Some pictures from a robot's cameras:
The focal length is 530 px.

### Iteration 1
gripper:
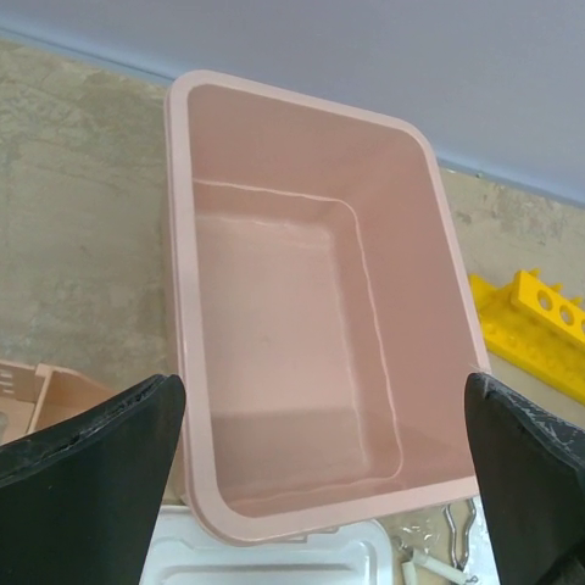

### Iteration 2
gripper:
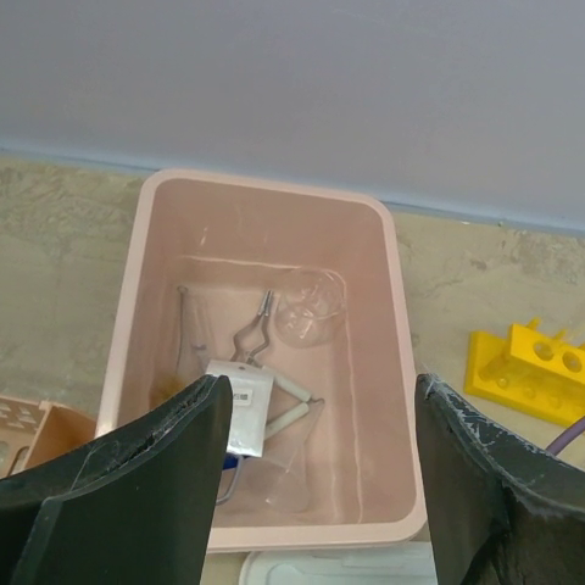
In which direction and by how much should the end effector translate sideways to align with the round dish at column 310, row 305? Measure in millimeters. left by 33
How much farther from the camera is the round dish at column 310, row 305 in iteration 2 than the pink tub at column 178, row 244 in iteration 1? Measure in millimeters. 266
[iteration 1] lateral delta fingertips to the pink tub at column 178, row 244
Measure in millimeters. left by 86
